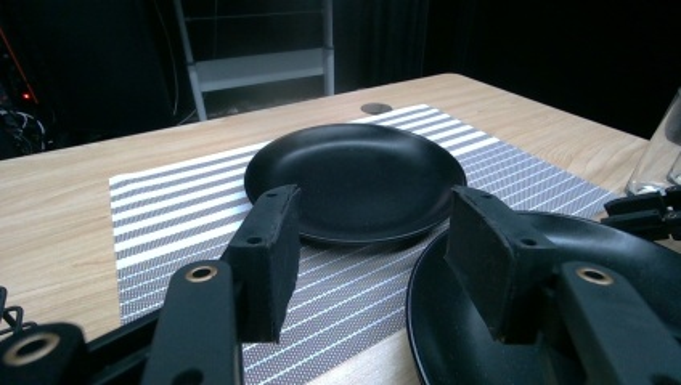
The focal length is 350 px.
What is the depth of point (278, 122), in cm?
49.8
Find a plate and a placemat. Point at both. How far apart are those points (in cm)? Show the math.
Plate: pixel (375, 175), depth: about 36.7 cm
Placemat: pixel (180, 206), depth: about 33.5 cm
Offset across the image: about 19.2 cm
Depth offset = 36.7 - 33.5 = 3.2 cm
Distance = sqrt(offset across the image^2 + depth offset^2) = sqrt(19.2^2 + 3.2^2) = 19.5 cm
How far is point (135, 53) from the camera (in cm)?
137.3
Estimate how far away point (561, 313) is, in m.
0.06
